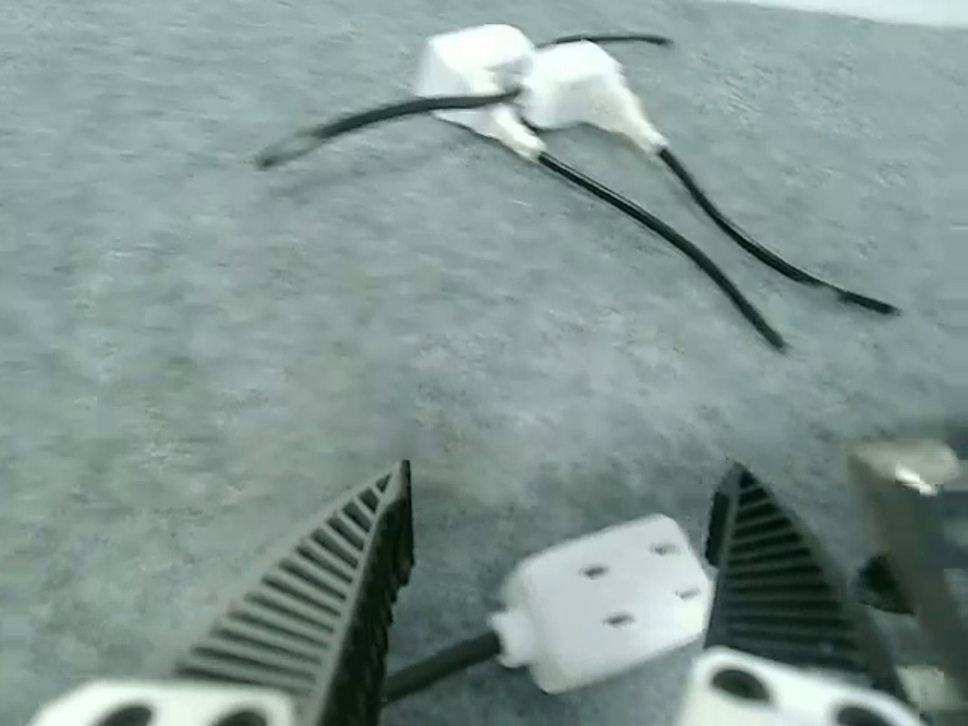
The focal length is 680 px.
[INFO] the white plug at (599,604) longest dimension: 5.5 centimeters.
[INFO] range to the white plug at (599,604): 16.4 centimeters.
